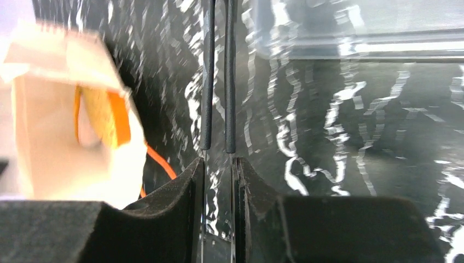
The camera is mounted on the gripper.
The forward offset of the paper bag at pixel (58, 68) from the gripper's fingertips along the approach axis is 16 centimeters.
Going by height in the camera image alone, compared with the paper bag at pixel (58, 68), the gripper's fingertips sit lower.
